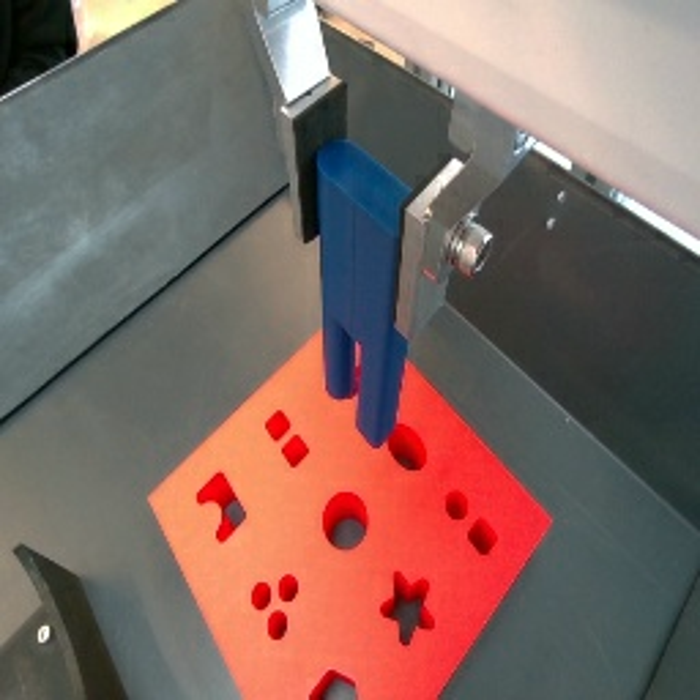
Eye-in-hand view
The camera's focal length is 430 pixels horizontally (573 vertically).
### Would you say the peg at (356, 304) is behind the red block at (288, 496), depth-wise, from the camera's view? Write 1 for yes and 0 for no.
0

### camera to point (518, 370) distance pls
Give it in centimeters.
43.9 cm.

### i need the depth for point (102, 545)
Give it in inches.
15.2 in.

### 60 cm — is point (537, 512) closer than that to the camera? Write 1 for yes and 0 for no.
1

